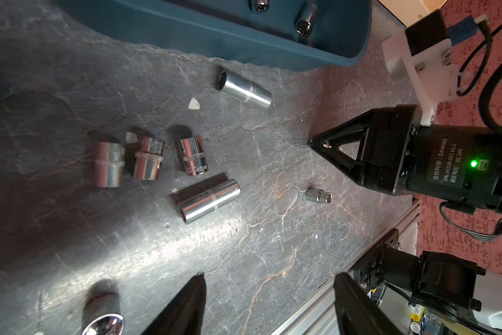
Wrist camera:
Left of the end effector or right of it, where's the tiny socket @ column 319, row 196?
right

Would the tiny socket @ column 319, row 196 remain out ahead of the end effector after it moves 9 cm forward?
yes

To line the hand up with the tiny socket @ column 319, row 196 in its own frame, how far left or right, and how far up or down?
right by 6.0 cm, down by 4.2 cm

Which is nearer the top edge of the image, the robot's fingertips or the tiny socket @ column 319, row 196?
the tiny socket @ column 319, row 196

